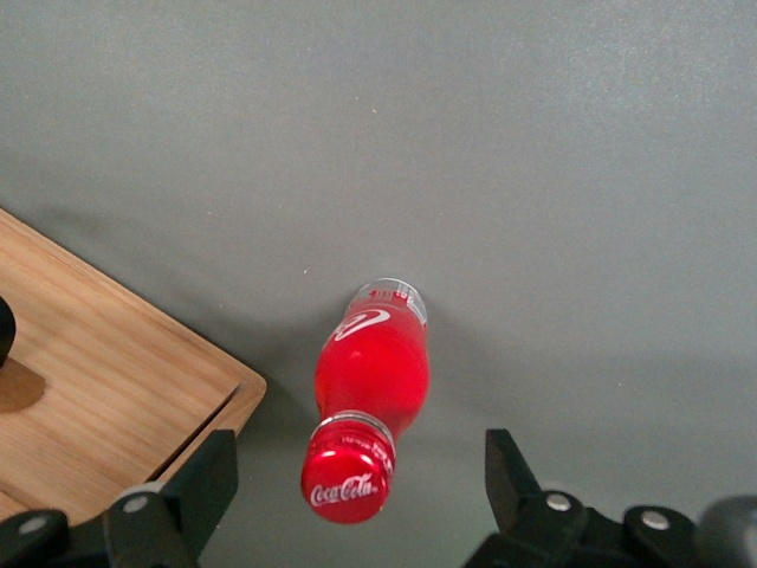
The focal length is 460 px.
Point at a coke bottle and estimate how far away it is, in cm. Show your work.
Position in the image: (371, 369)
Endpoints: (315, 381), (413, 419)
Apparent size = √((413 - 315)² + (419 - 381)²) = 105 px
True size ≈ 4.4 cm
Distance = focal length · true size / apparent size = 460 · 4.4 / 105 = 19.3 cm
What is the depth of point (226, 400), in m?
0.279
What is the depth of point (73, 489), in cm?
17.2
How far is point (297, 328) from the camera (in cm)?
31.7
